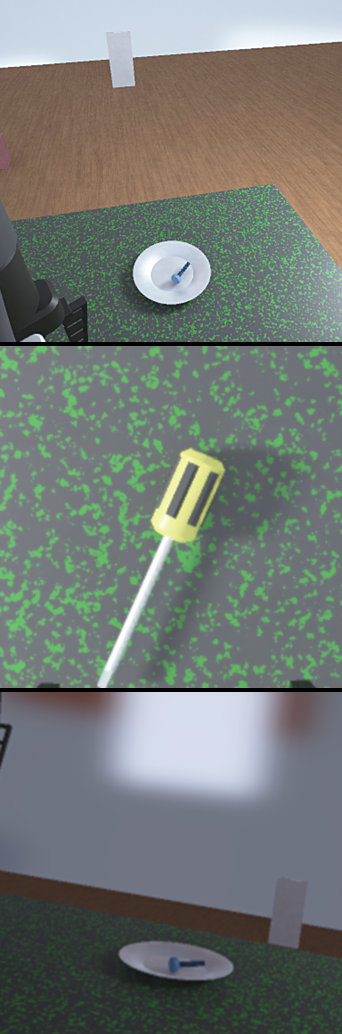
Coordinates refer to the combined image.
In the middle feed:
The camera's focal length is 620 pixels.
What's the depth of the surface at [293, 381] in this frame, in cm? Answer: 30.6 cm
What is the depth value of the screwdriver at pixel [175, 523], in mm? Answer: 295 mm
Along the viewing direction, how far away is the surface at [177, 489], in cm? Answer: 29.3 cm
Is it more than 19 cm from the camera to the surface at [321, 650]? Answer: yes
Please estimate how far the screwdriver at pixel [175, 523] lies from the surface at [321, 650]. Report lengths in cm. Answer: 10.6 cm
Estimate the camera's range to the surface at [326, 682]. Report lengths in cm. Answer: 33.1 cm
